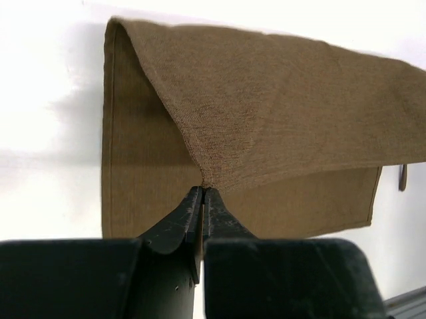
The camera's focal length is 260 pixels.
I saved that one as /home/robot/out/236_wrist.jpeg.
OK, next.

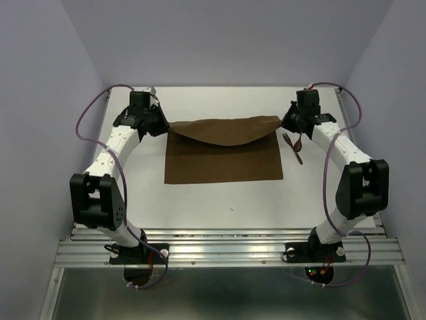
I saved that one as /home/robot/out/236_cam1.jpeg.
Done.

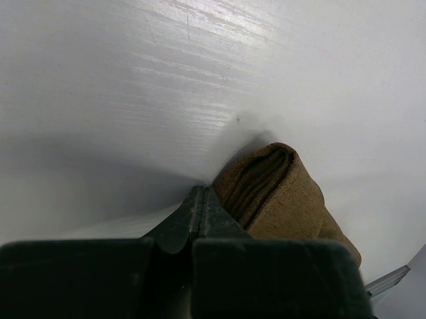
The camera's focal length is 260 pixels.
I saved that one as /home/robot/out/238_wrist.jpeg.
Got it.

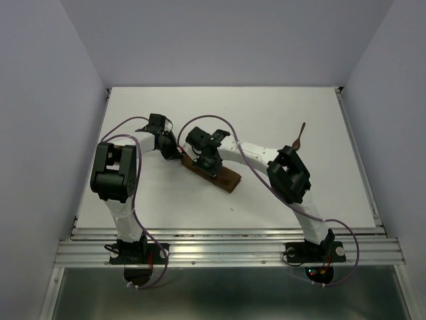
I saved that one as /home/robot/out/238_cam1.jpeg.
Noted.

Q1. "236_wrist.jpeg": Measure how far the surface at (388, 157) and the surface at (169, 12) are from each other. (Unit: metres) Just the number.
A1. 0.307

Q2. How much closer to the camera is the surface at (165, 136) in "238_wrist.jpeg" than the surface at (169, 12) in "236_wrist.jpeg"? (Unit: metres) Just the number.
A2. 0.149

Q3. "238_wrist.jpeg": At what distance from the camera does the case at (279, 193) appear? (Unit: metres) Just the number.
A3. 0.142

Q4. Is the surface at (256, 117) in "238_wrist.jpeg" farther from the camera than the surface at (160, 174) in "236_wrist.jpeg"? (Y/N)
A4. N

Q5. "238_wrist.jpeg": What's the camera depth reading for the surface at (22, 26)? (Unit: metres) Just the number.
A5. 0.076

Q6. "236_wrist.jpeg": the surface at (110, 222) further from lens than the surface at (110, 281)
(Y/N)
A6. Y

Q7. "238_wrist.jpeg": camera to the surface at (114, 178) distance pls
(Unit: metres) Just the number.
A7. 0.119

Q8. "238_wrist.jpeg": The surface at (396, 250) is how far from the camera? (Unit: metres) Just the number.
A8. 0.518

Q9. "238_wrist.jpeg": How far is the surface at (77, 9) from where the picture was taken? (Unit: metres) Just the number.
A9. 0.080

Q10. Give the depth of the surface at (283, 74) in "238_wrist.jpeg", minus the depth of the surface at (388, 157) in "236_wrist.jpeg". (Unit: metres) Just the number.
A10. -0.186

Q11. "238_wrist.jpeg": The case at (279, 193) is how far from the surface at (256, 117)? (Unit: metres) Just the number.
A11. 0.043

